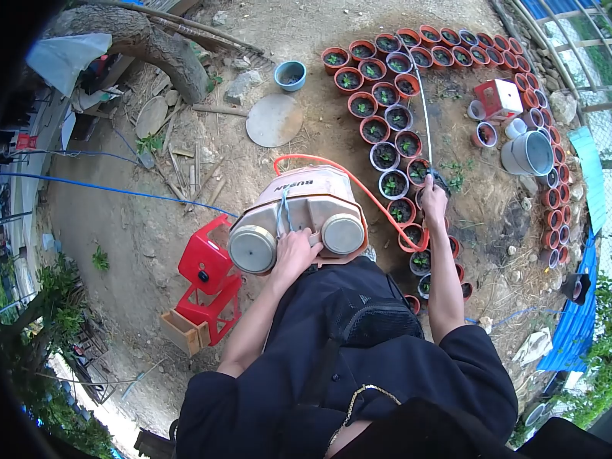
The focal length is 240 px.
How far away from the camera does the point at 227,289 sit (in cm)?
134.4

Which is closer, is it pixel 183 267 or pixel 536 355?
pixel 183 267

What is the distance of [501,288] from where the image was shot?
1.346m

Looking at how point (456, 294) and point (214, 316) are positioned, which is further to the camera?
point (214, 316)

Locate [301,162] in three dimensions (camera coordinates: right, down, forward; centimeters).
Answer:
(-3.6, -40.7, 141.2)

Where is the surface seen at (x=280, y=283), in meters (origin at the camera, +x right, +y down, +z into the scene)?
(-0.053, 0.110, 0.478)

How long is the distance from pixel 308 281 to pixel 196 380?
1.109 feet

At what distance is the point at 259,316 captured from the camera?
1.463 feet

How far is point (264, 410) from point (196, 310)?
43.55 inches

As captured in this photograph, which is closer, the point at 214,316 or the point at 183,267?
the point at 183,267

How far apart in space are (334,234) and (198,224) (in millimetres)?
1205

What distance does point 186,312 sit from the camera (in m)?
1.107

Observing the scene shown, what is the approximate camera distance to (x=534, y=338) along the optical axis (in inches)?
53.66

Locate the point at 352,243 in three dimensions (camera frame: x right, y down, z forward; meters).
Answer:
(0.115, 0.034, 0.583)

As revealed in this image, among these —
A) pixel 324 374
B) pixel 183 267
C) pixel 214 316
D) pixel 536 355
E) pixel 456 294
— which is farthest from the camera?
pixel 536 355

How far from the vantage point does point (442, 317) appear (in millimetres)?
418

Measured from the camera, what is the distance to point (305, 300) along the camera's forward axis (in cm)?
47.5

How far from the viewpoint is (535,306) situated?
4.314 feet

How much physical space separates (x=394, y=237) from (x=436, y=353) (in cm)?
120.7

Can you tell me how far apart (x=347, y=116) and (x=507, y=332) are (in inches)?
89.11

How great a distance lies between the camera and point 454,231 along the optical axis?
1357 mm

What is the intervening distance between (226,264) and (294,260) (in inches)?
27.32

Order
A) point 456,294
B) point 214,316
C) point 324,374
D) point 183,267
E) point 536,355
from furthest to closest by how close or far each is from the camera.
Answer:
point 536,355, point 214,316, point 183,267, point 456,294, point 324,374
